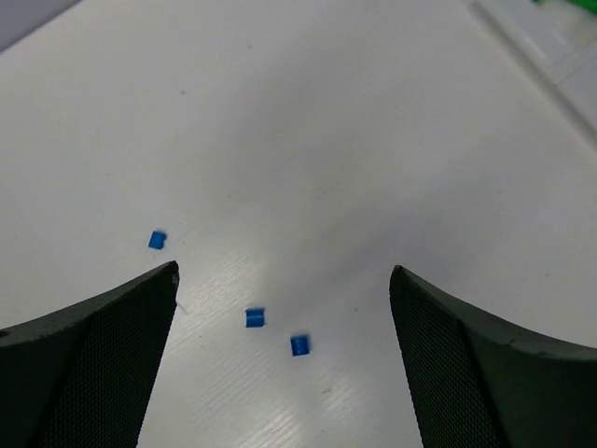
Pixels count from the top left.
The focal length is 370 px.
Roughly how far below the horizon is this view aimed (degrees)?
83

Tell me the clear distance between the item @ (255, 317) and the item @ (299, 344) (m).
0.027

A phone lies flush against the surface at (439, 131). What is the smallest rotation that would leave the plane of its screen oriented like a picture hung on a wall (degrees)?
90

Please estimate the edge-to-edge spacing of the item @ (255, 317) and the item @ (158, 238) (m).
0.097

